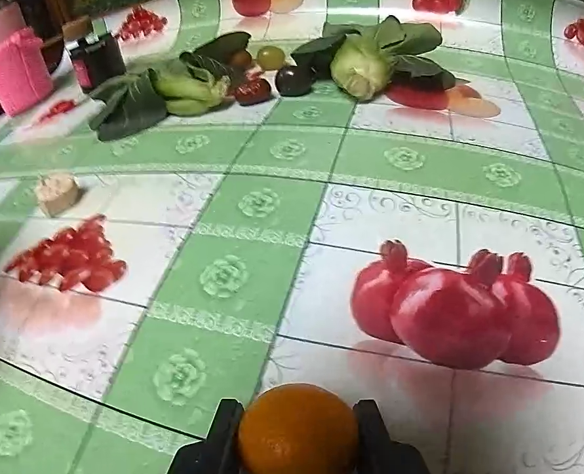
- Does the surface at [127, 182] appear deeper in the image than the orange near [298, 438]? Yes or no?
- yes
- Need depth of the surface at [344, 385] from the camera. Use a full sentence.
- The surface at [344, 385] lies at roughly 13.0 cm from the camera.
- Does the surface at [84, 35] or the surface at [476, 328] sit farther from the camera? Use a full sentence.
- Given the surface at [84, 35] and the surface at [476, 328], the farther one from the lens is the surface at [84, 35].
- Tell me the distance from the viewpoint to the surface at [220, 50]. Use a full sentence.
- The range from the camera to the surface at [220, 50] is 33.3 cm.
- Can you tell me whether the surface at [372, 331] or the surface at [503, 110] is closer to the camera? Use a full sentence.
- Comparing the surface at [372, 331] with the surface at [503, 110], the nearer to the camera is the surface at [372, 331].
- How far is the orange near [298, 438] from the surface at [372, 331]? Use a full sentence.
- A straight line from the orange near [298, 438] to the surface at [372, 331] would be 6.4 cm long.
